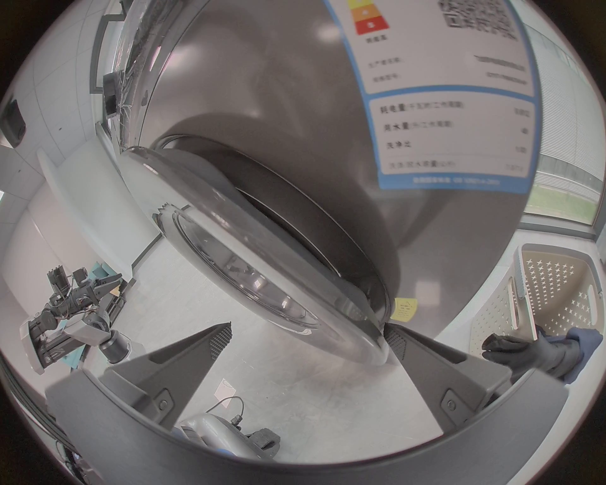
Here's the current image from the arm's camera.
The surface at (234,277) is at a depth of 15.6 inches.
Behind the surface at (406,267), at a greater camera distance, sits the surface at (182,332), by 29.3 inches.
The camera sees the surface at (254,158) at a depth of 3.2 inches.
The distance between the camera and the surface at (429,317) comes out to 4.7 inches.
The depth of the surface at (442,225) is 2.4 inches.
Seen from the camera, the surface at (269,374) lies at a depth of 21.0 inches.
